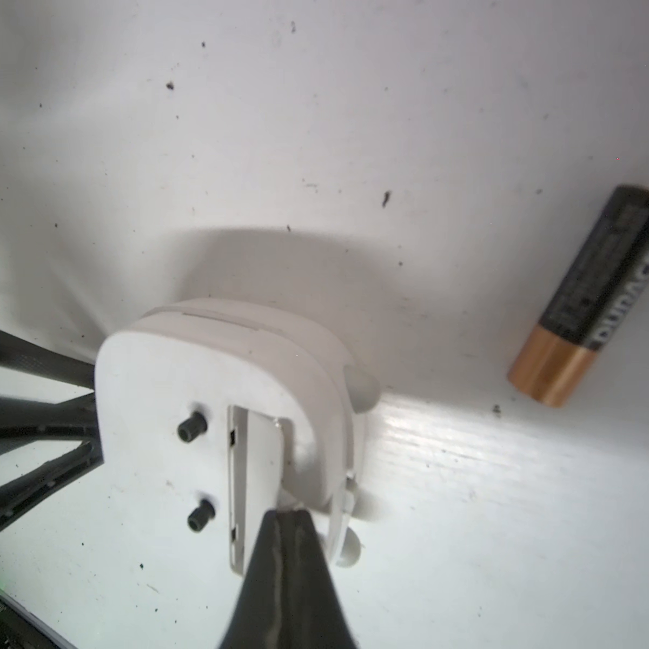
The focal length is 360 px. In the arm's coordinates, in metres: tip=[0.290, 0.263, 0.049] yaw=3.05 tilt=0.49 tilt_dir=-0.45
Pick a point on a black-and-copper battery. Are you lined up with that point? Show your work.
Black-and-copper battery: at (645, 217)
Going straight down, the gripper lands at: (335, 438)
Gap right in the image ≈ 0.064 m
Gap up in the image ≈ 0.074 m
Image right, in the arm's axes = (cos(yaw), sin(yaw)) = (cos(3.05), sin(3.05)) = (-0.996, 0.091)
Image up, in the arm's axes = (-sin(yaw), cos(yaw)) = (-0.091, -0.996)
Move = gap right · image right + gap up · image up = 0.064 · (-0.996, 0.091) + 0.074 · (-0.091, -0.996) = (-0.070, -0.068) m
New position = tip + move = (0.290, 0.263) + (-0.070, -0.068) = (0.220, 0.195) m
Length of the move = √((-0.070)² + (-0.068)²) = 0.098 m
Lined up (within 0.02 m)? 0.098 ≥ 0.02, so no
